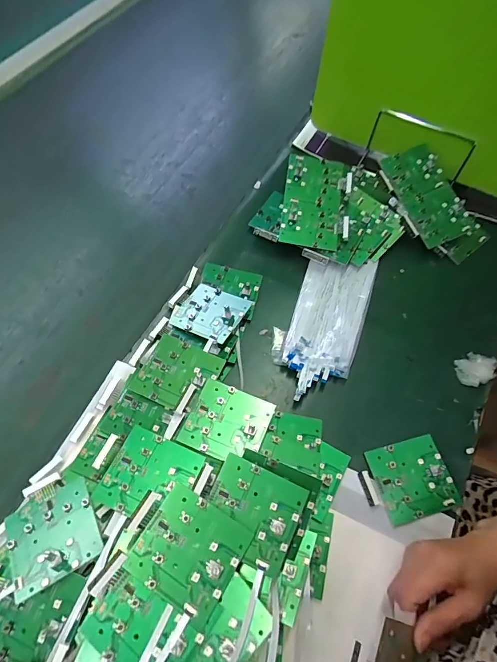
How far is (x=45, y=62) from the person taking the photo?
31.72 inches

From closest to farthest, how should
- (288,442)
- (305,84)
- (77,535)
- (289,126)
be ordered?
(77,535) < (288,442) < (305,84) < (289,126)

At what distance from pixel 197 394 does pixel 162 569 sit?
16.1cm

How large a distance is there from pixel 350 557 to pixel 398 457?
0.113 m

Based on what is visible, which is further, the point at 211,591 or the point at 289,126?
the point at 289,126

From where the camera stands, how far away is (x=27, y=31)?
1.557m

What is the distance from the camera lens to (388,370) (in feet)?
1.545

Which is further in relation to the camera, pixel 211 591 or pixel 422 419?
pixel 422 419

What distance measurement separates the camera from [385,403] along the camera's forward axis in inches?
17.85

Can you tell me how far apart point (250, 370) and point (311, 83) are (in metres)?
0.756

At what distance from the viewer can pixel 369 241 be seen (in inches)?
21.12

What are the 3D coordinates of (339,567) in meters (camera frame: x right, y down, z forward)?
(0.089, 0.230, 0.379)

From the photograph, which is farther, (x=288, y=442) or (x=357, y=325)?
(x=357, y=325)

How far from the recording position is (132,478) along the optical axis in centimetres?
36.7

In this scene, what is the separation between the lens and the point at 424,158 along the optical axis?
0.554 m

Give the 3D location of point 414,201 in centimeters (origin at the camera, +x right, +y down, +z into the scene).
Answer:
(23.2, -18.1, 54.6)

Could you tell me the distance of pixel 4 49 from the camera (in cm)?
157.9

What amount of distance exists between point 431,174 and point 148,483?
21.35 inches

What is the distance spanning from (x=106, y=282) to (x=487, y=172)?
0.579 meters

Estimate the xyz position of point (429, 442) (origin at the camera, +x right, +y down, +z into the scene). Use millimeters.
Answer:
(200, 123, 432)

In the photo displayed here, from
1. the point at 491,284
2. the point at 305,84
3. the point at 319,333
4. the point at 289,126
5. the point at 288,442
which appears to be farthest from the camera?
the point at 289,126

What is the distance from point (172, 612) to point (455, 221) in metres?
0.562

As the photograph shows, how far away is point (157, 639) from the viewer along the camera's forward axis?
29.5cm
